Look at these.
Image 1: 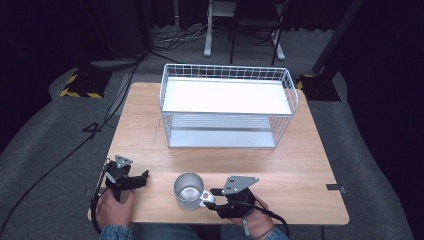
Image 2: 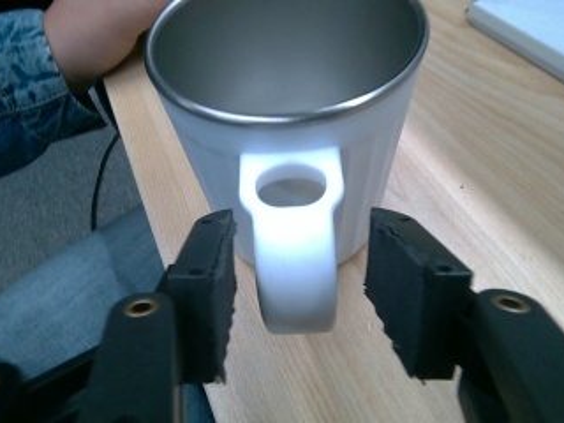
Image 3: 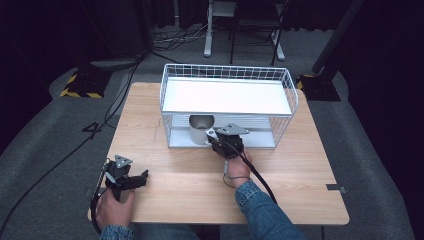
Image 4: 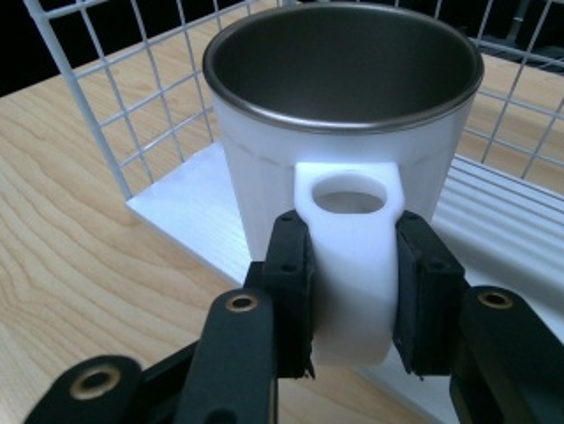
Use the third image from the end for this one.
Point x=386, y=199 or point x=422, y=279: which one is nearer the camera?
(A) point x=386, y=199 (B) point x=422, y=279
(B) point x=422, y=279

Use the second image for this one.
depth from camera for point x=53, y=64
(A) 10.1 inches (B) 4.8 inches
(A) 10.1 inches

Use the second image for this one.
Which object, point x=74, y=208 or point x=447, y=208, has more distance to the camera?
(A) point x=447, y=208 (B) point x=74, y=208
(B) point x=74, y=208

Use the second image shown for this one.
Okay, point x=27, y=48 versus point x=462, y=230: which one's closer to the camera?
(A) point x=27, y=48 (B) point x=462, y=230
(B) point x=462, y=230

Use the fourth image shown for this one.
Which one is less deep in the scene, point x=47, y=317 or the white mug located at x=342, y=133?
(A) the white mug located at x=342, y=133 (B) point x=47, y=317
(A) the white mug located at x=342, y=133

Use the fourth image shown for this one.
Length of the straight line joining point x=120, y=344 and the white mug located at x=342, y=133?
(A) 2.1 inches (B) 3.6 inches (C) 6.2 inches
(C) 6.2 inches

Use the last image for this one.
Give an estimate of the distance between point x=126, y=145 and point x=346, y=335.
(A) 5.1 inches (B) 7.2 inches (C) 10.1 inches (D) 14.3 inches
(C) 10.1 inches

